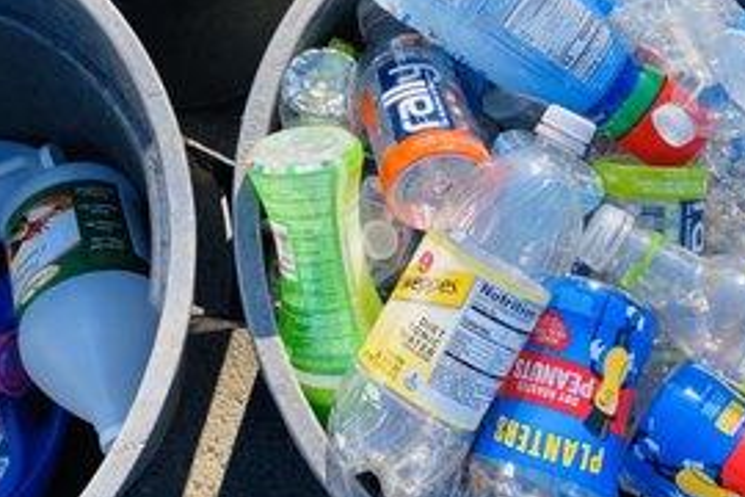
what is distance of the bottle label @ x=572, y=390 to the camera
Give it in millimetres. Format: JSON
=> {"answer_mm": 1514}
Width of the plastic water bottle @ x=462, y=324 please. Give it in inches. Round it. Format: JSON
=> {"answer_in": 4}
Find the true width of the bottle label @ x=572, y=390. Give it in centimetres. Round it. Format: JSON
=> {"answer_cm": 9}
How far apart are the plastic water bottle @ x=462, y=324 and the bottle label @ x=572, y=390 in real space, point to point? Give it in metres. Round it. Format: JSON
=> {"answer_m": 0.09}
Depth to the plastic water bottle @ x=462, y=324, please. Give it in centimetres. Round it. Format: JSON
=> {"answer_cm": 151}
